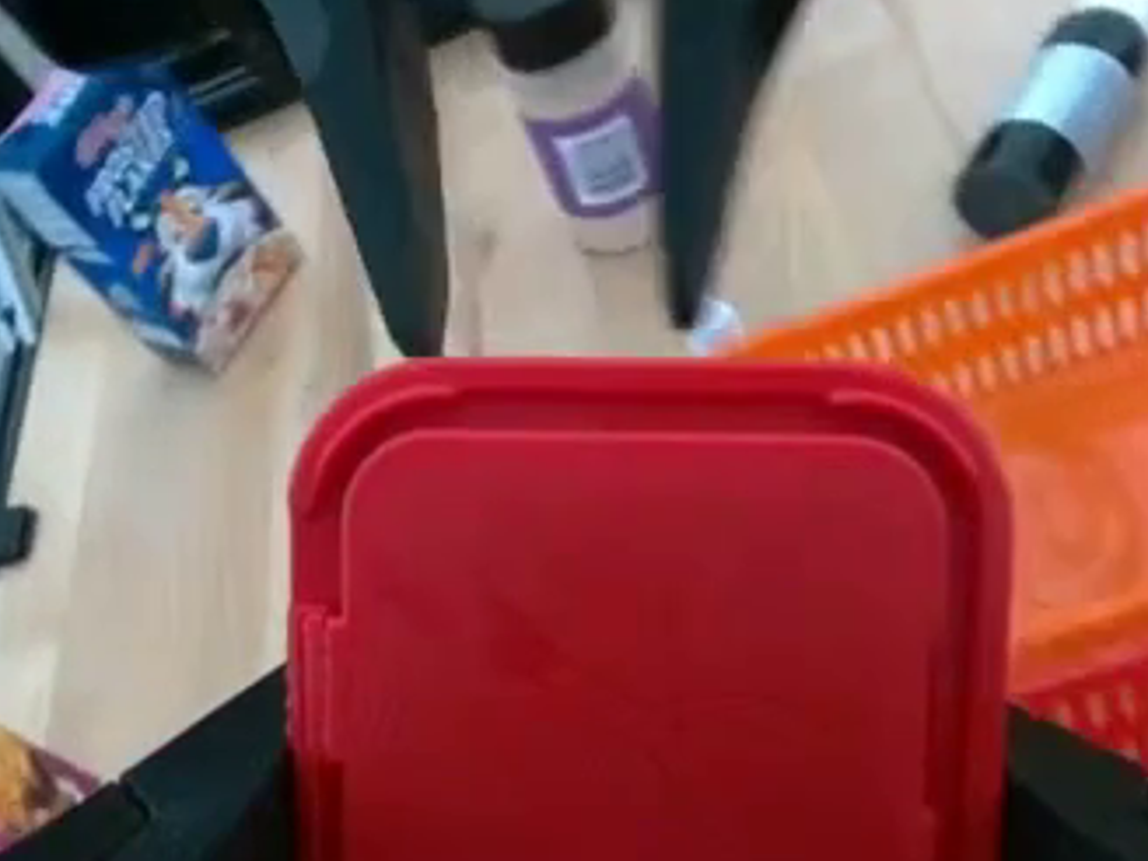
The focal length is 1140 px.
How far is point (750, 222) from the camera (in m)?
0.43
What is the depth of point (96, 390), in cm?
52.7
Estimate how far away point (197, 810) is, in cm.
7.0
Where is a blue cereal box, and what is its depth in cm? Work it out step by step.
Position in the image: (113, 173)
Opposite edges: (40, 96), (261, 310)
Size in pixels = sqrt((261 - 40)^2 + (310 - 96)^2) = 308 px
Actual size: about 12.5 cm
Distance = focal length * actual size / size in pixels = 1140 * 12.5 / 308 = 46.3 cm
